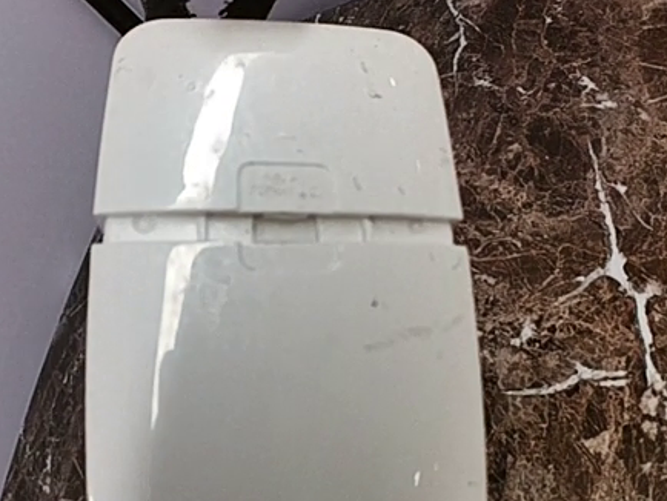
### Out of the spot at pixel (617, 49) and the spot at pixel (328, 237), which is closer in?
spot at pixel (328, 237)

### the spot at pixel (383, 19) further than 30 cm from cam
Yes

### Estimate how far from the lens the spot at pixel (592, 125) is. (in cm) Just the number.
34.3

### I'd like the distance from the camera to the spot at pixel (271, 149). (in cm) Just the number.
6.8

